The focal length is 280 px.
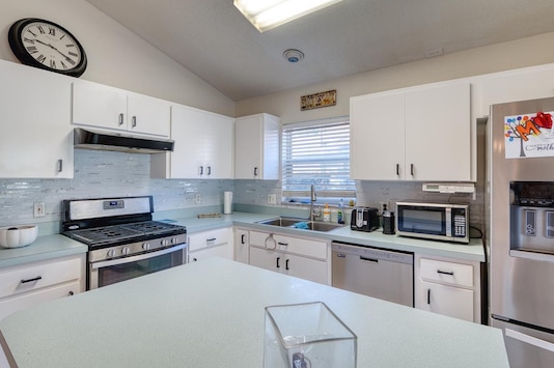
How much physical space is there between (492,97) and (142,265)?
9.52ft

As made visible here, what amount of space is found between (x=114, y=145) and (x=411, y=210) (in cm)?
242

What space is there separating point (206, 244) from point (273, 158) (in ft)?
4.23

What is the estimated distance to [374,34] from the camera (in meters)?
2.32

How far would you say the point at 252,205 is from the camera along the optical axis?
12.4ft

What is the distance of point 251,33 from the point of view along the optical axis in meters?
2.52

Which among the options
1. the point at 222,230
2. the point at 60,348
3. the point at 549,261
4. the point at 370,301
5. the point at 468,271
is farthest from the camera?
the point at 222,230

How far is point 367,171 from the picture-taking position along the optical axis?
2.51 m

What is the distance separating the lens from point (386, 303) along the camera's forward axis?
1068 millimetres

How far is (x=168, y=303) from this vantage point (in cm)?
105

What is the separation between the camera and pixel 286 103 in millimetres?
3468

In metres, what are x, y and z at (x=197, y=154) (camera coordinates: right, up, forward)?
(-0.87, 0.32, 3.08)

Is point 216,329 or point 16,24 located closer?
point 216,329

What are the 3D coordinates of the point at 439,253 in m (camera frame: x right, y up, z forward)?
(1.11, -0.47, 1.96)

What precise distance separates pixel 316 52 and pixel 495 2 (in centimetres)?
134

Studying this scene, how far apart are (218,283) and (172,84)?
104 inches

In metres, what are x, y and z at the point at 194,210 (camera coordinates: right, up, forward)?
(-1.01, -0.33, 3.46)

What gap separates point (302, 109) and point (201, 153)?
1.28 metres

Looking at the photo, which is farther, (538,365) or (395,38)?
(395,38)

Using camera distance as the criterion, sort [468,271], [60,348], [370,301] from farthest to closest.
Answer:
[468,271] → [370,301] → [60,348]

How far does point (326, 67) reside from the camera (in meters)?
2.88

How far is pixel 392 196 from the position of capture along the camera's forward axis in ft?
8.92

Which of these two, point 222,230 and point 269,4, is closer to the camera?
point 269,4
